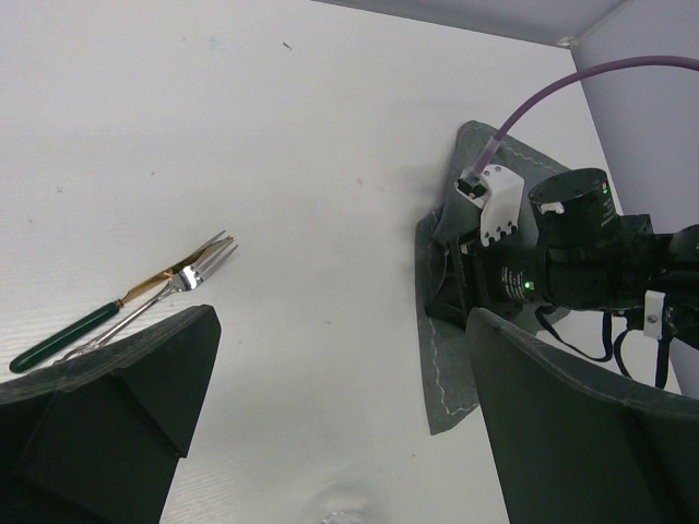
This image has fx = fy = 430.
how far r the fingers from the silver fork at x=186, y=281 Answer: 27.9 centimetres
